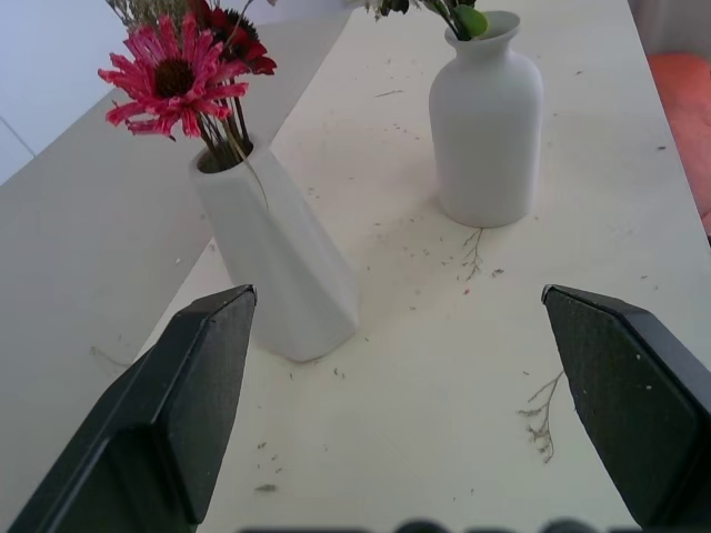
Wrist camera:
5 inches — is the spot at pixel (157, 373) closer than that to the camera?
yes
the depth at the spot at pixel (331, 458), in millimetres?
251 millimetres
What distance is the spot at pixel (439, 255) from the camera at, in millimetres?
333 millimetres
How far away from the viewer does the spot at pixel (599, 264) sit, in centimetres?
29.4 centimetres
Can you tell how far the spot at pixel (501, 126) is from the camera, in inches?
10.9 inches
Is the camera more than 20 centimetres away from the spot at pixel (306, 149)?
yes
